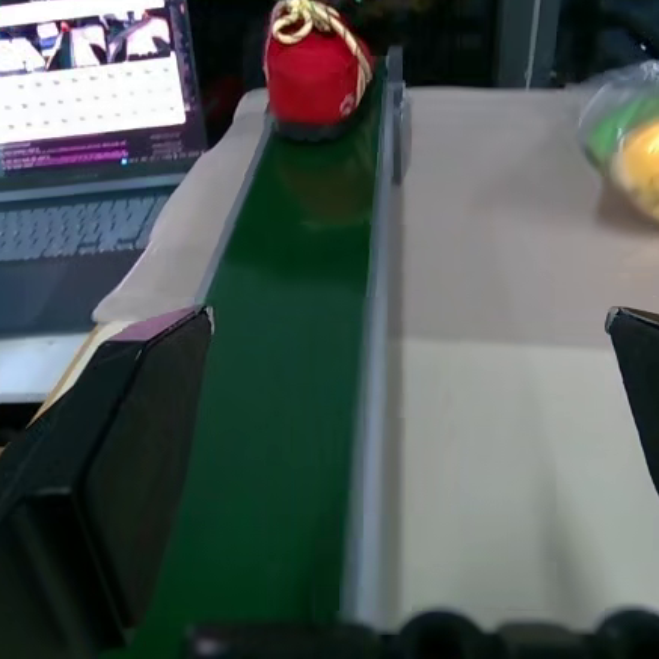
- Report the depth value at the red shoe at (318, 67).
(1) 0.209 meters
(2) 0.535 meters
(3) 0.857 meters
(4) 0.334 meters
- (4) 0.334 meters
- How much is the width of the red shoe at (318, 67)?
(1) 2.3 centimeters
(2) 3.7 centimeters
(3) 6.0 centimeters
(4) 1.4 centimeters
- (3) 6.0 centimeters
